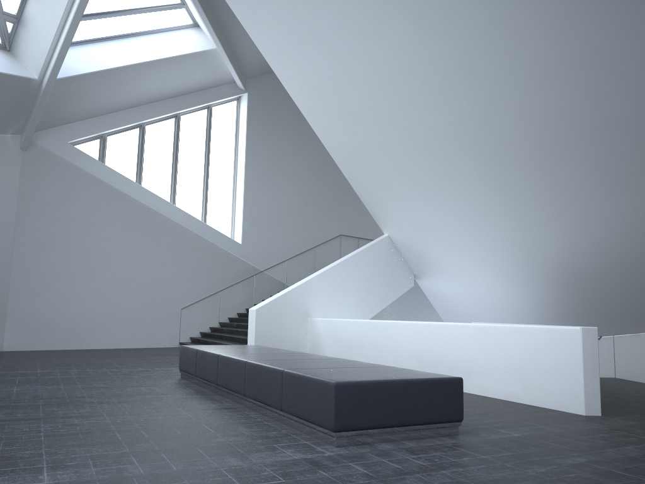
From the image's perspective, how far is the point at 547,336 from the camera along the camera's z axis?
24.7ft

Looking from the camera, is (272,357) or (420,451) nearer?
(420,451)

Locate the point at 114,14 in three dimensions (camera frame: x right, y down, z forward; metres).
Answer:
(-5.83, -6.38, 15.65)

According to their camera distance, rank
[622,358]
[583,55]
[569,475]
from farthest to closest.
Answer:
[622,358] → [583,55] → [569,475]

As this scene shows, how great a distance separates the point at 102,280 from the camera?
1705cm

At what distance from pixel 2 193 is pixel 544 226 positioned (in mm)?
13532

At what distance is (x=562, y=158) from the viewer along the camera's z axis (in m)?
8.73

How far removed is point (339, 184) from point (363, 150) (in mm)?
10636

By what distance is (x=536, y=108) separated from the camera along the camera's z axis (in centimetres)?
828

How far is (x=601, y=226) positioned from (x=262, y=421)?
666 cm

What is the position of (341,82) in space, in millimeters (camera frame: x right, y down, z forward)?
(411, -3414, 11945)

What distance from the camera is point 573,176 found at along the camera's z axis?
349 inches

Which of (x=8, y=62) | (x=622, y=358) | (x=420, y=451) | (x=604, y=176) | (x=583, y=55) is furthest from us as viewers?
(x=8, y=62)

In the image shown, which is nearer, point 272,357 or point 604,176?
point 272,357

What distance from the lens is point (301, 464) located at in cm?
434

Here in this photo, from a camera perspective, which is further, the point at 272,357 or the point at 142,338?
the point at 142,338

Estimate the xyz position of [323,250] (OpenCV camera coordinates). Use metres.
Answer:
(0.04, 0.36, 23.53)

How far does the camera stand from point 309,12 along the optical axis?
35.1 feet

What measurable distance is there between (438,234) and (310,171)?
9892mm

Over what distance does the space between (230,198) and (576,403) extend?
16141 millimetres

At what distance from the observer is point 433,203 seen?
43.7 feet

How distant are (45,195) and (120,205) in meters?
2.22

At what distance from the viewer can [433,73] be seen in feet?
30.9
